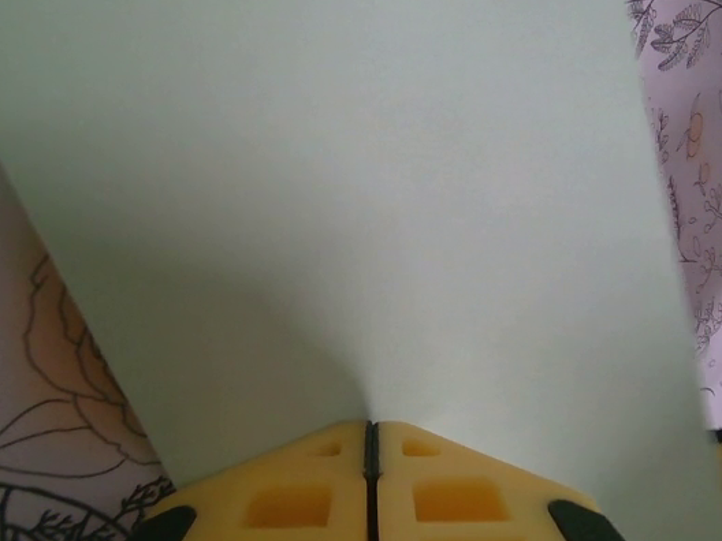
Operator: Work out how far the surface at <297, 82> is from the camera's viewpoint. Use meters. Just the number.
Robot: 0.071
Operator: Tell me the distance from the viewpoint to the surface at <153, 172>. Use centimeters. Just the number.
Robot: 6.2
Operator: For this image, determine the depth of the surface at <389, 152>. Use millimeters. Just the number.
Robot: 84
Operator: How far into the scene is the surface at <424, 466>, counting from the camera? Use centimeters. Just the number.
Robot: 7.4
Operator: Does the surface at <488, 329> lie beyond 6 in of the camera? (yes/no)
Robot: no
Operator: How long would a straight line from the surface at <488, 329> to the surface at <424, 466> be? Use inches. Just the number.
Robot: 1.6
